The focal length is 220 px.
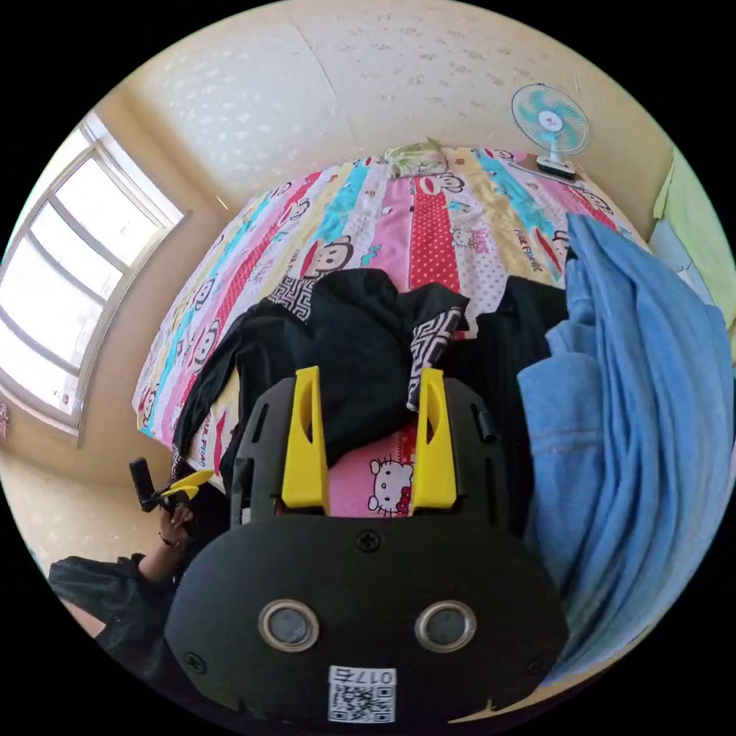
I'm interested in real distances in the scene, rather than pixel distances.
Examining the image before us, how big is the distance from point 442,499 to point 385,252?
50.1 centimetres

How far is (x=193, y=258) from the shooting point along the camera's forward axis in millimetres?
1154

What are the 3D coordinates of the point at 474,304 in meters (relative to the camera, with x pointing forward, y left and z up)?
(0.332, -0.180, 0.125)

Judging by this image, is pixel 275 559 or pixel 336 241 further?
pixel 336 241

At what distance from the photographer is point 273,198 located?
0.918 metres

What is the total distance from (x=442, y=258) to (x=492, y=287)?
0.117 metres

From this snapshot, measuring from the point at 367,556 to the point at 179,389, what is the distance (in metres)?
0.774

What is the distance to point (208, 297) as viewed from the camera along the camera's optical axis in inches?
27.06

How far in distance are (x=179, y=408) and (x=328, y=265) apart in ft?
1.932

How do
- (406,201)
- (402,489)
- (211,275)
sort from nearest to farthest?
(402,489) → (406,201) → (211,275)

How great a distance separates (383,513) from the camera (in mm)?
258

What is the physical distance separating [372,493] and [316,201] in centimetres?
98.8

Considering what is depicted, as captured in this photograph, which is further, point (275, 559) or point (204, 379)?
point (204, 379)

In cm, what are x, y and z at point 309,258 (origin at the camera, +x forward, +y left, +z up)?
(52.3, 16.3, 32.3)

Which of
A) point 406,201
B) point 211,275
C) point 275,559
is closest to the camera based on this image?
point 275,559

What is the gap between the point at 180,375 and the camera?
559 millimetres

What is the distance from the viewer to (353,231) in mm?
516

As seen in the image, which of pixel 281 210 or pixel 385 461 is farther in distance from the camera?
pixel 281 210

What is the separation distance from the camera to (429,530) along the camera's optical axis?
4.6 cm

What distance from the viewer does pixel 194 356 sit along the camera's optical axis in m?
0.563

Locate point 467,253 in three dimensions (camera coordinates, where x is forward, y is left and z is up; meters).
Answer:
(0.370, -0.198, 0.252)

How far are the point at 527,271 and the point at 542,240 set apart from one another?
14.2 cm

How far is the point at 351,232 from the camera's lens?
1.699 ft
